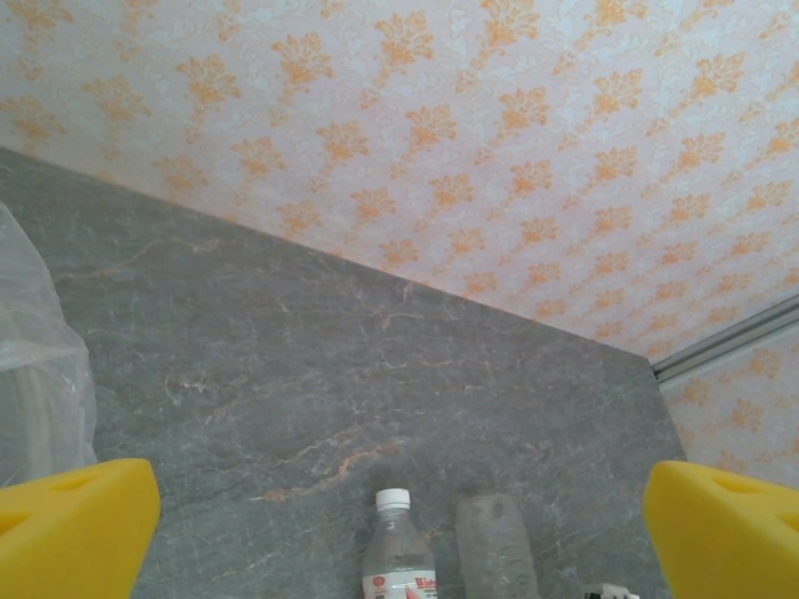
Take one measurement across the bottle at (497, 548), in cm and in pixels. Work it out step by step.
Physical span ≈ 7.1 cm
Opposite edges: (460, 554), (528, 544)
Apparent span = sqrt((528 - 460)^2 + (554 - 544)^2) = 69 px
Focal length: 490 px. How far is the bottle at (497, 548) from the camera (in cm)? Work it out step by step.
Distance from the camera = focal length * physical span / apparent span = 490 * 7.1 / 69 = 50.4 cm
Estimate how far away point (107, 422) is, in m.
0.412
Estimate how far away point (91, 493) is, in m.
0.076
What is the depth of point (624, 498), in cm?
69.9
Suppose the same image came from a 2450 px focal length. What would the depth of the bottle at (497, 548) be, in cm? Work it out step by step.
Distance from the camera = focal length * physical span / apparent span = 2450 * 7.1 / 69 = 252.1 cm
